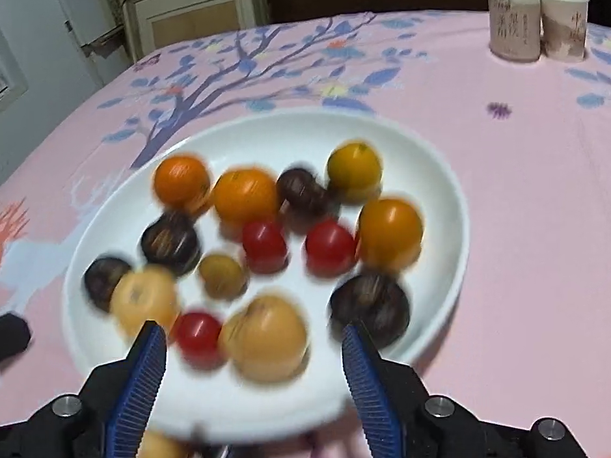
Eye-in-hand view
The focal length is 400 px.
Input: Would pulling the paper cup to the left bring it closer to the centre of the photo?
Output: Yes
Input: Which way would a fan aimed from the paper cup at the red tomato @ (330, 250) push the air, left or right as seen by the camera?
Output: Left
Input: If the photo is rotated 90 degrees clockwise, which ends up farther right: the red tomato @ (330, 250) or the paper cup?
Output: The paper cup
